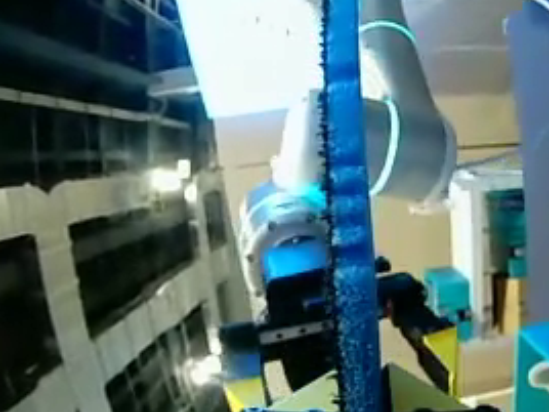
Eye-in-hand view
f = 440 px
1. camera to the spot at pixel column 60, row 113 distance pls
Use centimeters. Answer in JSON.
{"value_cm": 456.2}
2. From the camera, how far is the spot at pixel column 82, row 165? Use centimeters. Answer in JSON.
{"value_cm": 489.5}
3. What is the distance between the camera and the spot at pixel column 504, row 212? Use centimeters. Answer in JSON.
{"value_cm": 175.5}
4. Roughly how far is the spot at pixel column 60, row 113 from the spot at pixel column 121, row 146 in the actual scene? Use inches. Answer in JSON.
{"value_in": 43.7}
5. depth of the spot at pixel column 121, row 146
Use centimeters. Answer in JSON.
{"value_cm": 552.4}
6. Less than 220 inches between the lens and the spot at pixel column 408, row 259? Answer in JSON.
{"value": true}
